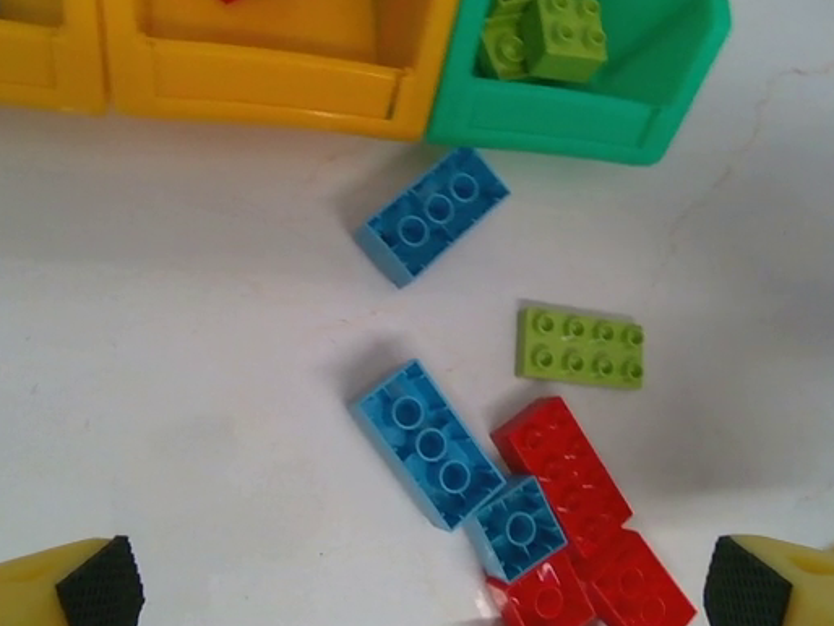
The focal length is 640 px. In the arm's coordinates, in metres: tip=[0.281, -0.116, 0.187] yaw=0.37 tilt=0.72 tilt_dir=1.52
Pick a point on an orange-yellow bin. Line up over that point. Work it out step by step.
Orange-yellow bin: pixel (354, 39)
Spot straight below the gripper: (273, 501)
Offset right in the image: about 0.029 m
Offset up in the image: about 0.204 m
Image right, in the arm's axes = (cos(yaw), sin(yaw)) = (cos(0.37), sin(0.37)) = (0.932, 0.362)
Image up, in the arm's axes = (-sin(yaw), cos(yaw)) = (-0.362, 0.932)
Move = offset right * image right + offset up * image up = 0.029 * (0.932, 0.362) + 0.204 * (-0.362, 0.932) = (-0.047, 0.201) m
Target = tip + move = (0.281, -0.116) + (-0.047, 0.201) = (0.234, 0.085) m
Distance to move = sqrt((-0.047)^2 + 0.201^2) = 0.206 m
Lined up to begin with (within 0.02 m)? 0.206 >= 0.02, so no
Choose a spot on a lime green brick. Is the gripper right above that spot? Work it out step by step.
Lime green brick: pixel (567, 347)
Spot straight below the gripper: (273, 501)
Offset right in the image: about 0.129 m
Offset up in the image: about 0.066 m
Image right, in the arm's axes = (cos(yaw), sin(yaw)) = (cos(0.37), sin(0.37)) = (0.932, 0.362)
Image up, in the arm's axes = (-sin(yaw), cos(yaw)) = (-0.362, 0.932)
Move = offset right * image right + offset up * image up = 0.129 * (0.932, 0.362) + 0.066 * (-0.362, 0.932) = (0.096, 0.108) m
Target = tip + move = (0.281, -0.116) + (0.096, 0.108) = (0.377, -0.008) m
Distance to move = sqrt(0.096^2 + 0.108^2) = 0.144 m
Lined up (within 0.02 m)? 0.144 >= 0.02, so no
